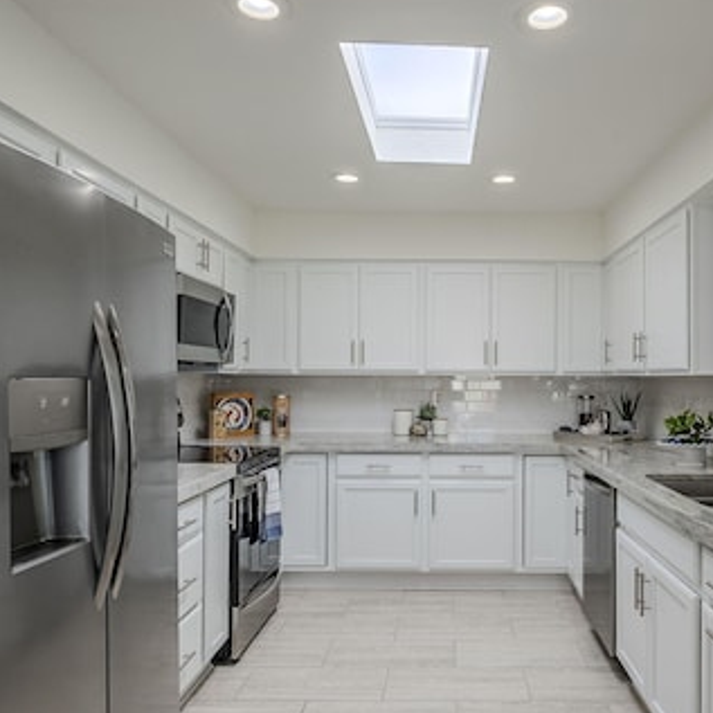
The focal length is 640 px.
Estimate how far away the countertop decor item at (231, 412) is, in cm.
441.8
